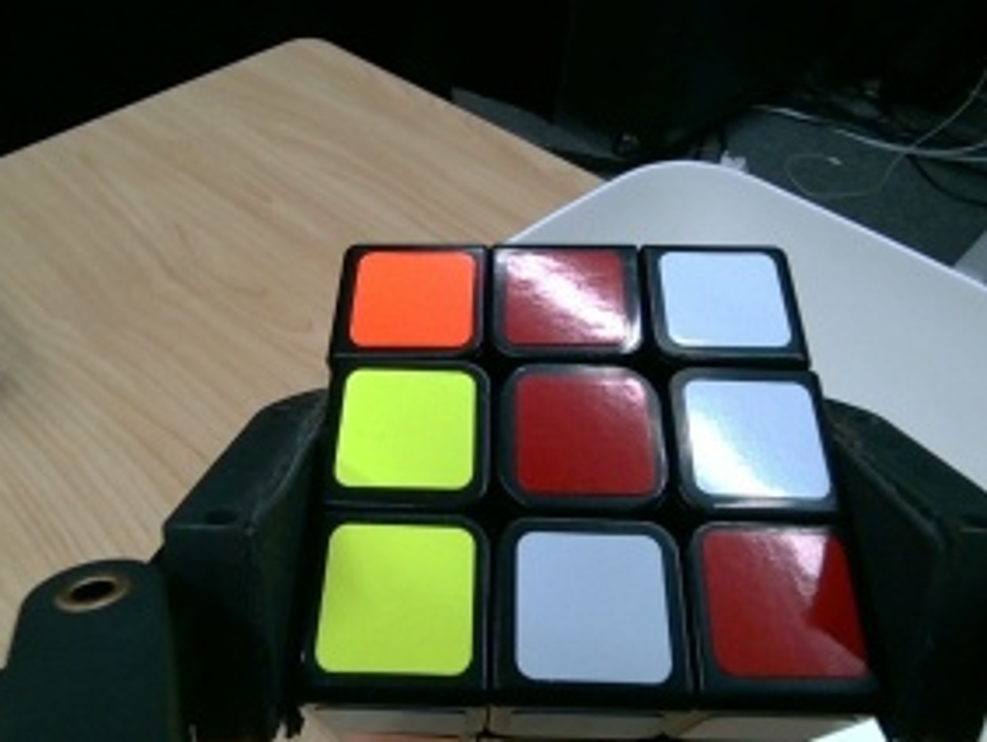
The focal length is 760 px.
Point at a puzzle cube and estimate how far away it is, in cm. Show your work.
Location: (596, 474)
Edge pixels: (316, 514), (838, 514)
Size in pixels = 838 - 316 = 522 px
Real size ≈ 5.8 cm
Distance from the camera = focal length * real size / size in pixels = 760 * 5.8 / 522 = 8.4 cm
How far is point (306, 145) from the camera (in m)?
0.556
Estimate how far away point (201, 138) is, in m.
0.559
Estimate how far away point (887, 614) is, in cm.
7.6
